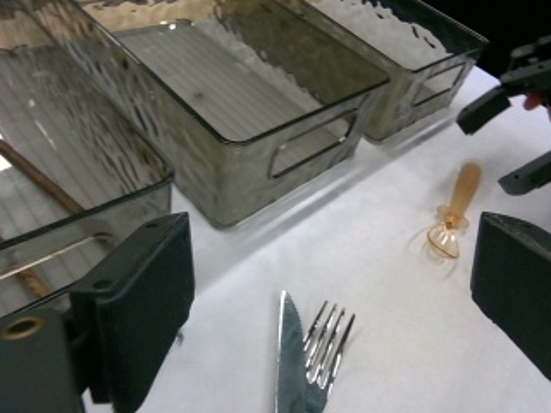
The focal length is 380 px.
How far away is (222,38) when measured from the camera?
0.398 m

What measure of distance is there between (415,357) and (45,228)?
0.654ft

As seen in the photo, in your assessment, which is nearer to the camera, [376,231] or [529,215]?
[376,231]

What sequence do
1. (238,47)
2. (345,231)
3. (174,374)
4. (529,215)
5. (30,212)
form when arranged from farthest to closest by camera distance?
(238,47), (529,215), (345,231), (30,212), (174,374)

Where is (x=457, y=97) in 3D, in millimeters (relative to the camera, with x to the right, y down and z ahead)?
(219, -132, 433)

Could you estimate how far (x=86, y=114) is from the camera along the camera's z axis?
23.7 centimetres

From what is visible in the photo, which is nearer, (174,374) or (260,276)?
(174,374)

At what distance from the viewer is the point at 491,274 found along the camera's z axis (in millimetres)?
86

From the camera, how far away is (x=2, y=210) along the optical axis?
23.0 centimetres

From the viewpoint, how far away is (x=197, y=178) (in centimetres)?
23.5

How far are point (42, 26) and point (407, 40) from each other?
1.187 ft

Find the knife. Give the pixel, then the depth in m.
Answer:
(290, 362), 0.196 m

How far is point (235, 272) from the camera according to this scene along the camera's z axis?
232 mm

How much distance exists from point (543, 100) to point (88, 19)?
0.331m

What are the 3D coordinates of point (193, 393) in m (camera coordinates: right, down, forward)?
(-0.040, 0.091, 0.185)

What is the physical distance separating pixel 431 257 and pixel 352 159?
108 mm

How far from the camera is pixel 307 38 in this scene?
0.313 m

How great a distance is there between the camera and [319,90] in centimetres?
32.7
